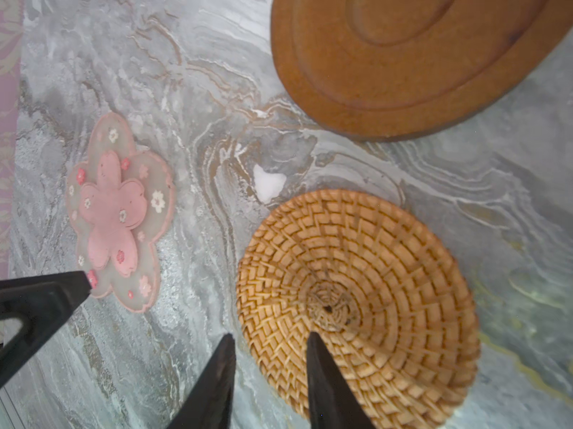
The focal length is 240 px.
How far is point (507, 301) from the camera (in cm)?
8.7
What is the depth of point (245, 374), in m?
0.14
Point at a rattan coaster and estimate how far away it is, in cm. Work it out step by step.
Position in the image: (359, 297)
Opposite edges: (237, 291), (477, 326)
Apparent size = √((477 - 237)² + (326 - 291)²) = 243 px
True size ≈ 10.6 cm
Distance = focal length · true size / apparent size = 240 · 10.6 / 243 = 10.5 cm
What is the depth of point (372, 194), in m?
0.11
